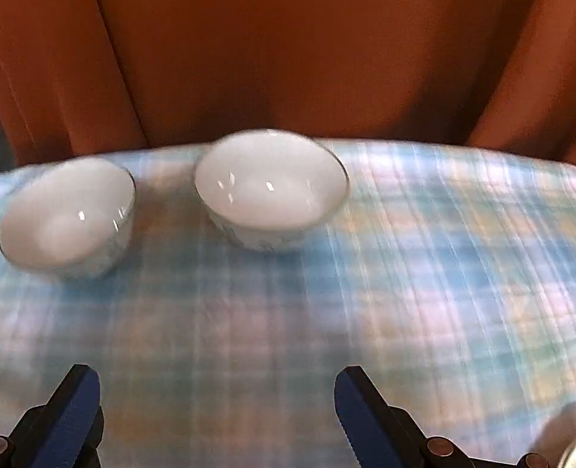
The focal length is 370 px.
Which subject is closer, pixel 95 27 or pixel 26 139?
pixel 95 27

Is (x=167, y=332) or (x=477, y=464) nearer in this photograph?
(x=477, y=464)

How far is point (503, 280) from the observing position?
335 mm

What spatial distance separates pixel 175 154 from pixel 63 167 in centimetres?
13.7

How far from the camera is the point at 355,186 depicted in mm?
400

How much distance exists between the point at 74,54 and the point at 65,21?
4.0 cm

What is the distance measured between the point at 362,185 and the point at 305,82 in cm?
12.9

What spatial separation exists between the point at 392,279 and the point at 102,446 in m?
0.273

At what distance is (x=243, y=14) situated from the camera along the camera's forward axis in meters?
0.312

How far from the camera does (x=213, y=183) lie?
304 mm

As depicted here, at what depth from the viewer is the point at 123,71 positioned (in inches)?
13.08

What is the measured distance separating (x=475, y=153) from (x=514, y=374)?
29.5cm

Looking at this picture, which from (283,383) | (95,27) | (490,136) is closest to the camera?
(283,383)

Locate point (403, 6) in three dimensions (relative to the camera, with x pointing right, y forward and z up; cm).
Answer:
(13.0, 31.8, 23.4)

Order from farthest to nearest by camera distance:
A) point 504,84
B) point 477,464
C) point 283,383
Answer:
point 504,84 → point 283,383 → point 477,464

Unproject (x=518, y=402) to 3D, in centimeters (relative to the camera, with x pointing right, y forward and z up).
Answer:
(21.0, 25.1, -13.4)

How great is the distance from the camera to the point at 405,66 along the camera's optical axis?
14.89 inches

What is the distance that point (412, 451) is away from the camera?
0.071 meters

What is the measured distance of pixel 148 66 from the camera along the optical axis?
1.104 ft

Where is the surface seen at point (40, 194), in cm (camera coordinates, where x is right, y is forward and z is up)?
(-21.8, 27.6, 4.1)

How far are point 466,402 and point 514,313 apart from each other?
0.114 metres

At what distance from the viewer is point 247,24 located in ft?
1.058
